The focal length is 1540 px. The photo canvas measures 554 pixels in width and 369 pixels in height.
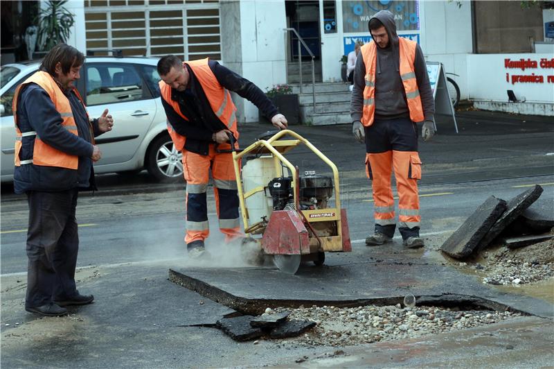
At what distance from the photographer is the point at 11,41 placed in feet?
113

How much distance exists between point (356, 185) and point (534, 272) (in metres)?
10.2

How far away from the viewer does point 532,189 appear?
40.7 ft

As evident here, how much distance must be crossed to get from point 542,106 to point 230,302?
26.3 meters

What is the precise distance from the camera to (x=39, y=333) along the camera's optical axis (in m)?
9.99

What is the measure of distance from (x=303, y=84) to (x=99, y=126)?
83.9 ft

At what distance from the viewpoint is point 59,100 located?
10.5 m

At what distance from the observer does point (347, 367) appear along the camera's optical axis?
27.5 ft

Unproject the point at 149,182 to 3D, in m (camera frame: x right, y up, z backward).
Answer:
(-1.98, 0.03, -23.79)

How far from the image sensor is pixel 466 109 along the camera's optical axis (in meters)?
39.7

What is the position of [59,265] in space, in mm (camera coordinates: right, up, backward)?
(-1560, -578, -11014)

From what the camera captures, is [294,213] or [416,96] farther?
[416,96]

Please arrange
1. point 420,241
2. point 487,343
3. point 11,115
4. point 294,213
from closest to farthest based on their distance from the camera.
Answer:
point 487,343 → point 294,213 → point 420,241 → point 11,115

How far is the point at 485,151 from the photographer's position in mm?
26869

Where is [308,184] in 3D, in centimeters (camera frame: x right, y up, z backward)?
(24, 0, -1185)

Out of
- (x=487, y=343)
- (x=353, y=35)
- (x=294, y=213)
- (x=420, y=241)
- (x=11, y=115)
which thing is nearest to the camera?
(x=487, y=343)

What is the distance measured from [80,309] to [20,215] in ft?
29.2

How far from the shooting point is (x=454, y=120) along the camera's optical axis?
32.0m

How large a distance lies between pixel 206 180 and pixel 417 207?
190cm

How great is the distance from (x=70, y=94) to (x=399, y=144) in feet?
12.2

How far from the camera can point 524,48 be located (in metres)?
39.0

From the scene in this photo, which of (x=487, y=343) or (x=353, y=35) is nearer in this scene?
(x=487, y=343)
